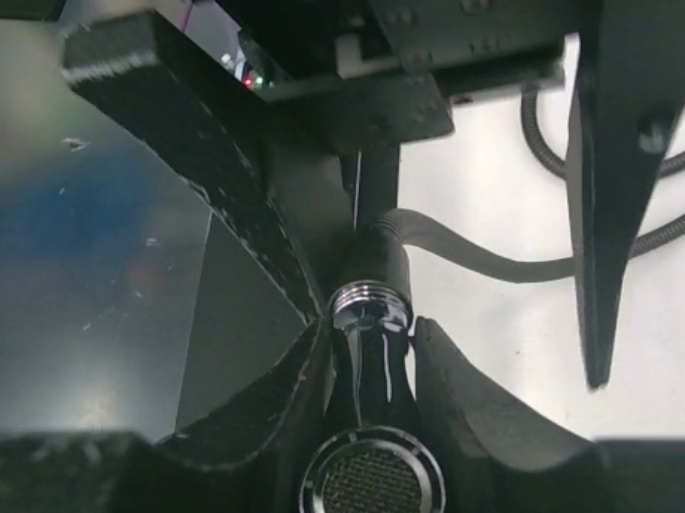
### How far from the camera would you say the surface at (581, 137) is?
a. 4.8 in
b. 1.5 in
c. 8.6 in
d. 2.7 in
a

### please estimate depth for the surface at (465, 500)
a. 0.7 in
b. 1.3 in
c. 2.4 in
c

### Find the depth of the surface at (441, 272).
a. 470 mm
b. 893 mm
a

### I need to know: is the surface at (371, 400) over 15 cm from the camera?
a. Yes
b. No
b

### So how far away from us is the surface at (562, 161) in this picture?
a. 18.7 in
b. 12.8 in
a

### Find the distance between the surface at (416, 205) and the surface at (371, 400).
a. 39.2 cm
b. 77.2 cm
a

